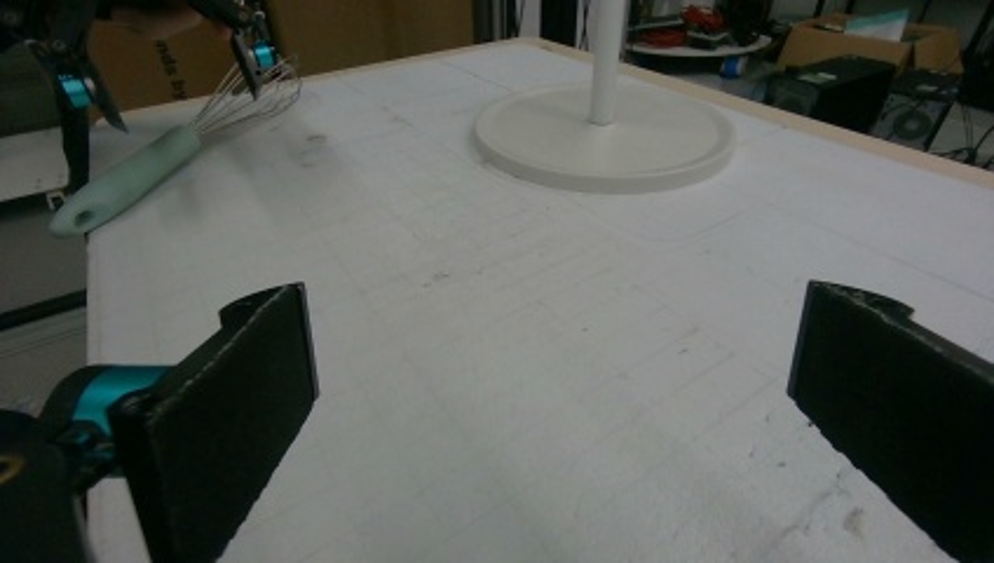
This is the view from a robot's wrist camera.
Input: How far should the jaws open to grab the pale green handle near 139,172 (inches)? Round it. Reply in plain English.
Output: In reality, the pale green handle near 139,172 is 1 in wide.
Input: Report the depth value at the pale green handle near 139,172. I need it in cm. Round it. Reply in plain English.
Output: The distance from the camera to the pale green handle near 139,172 is 36 cm.
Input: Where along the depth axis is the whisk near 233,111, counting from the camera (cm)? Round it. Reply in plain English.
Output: The whisk near 233,111 is at a depth of 50 cm.
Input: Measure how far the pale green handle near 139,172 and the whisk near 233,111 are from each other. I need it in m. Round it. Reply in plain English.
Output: Going straight from the pale green handle near 139,172 to the whisk near 233,111 covers 0.17 m.
